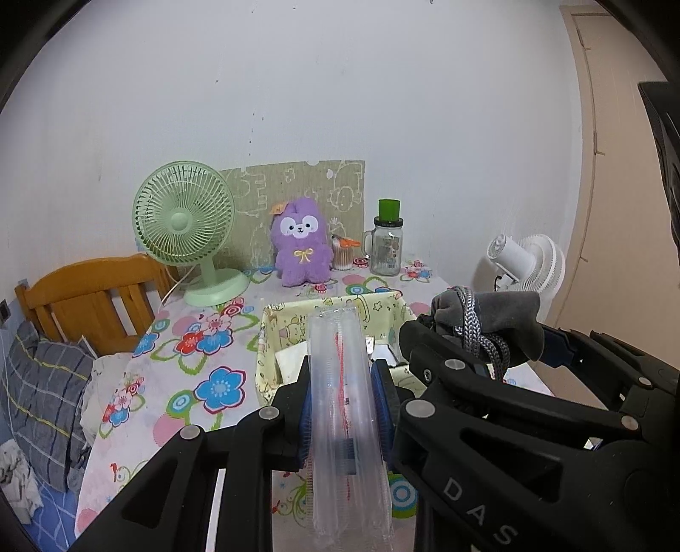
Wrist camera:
Q1. How far into the scene is the surface at (313, 279), counting from the camera?
A1. 24.0 inches

Q2. From the camera's point of view, is the surface at (339, 113) or the surface at (372, 495) farther away?
A2. The surface at (339, 113)

Q3. Please compare the surface at (253, 276) and the surface at (209, 311) and say which is nearer to the camera.
A3. The surface at (209, 311)

Q4. The surface at (482, 325) — depth?
A4. 3.8 inches

Q5. More than 30 inches between the camera and the surface at (222, 361)?
A5. Nope

Q6. I want to know how far the surface at (482, 325) is from the surface at (313, 279).
A6. 20.9 inches

